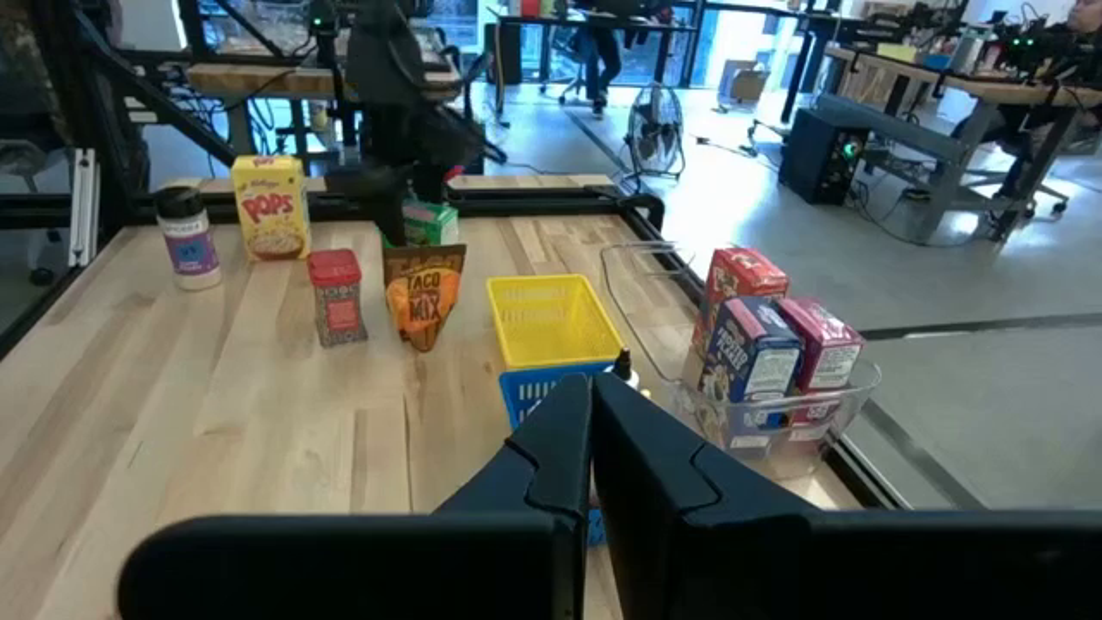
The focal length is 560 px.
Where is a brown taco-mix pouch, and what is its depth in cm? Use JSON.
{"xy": [422, 269], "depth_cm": 54.6}
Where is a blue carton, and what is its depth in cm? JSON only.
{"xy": [751, 359], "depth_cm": 42.6}
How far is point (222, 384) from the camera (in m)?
0.516
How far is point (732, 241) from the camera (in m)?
2.819
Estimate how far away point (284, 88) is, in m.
1.562
